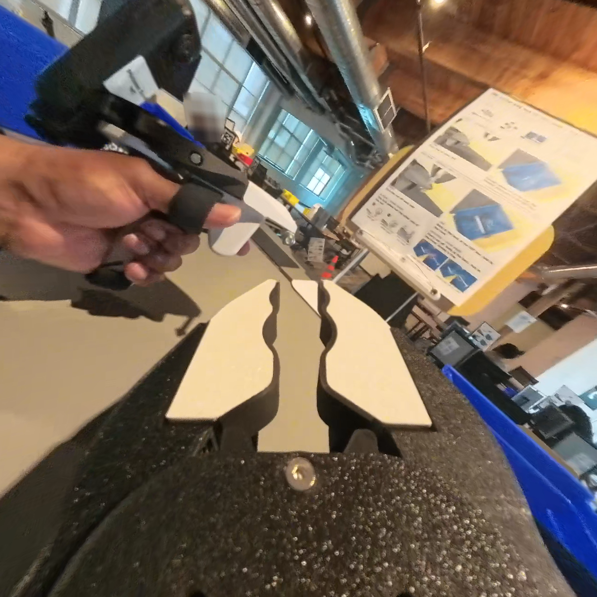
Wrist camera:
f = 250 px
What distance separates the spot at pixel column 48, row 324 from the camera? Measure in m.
Approximately 0.178 m.
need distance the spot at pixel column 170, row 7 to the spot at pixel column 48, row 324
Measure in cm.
Approximately 22.3 cm.
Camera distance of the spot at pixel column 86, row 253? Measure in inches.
Approximately 6.8 in.
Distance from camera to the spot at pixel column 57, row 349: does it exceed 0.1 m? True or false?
True.
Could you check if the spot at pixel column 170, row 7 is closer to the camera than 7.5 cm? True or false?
False.
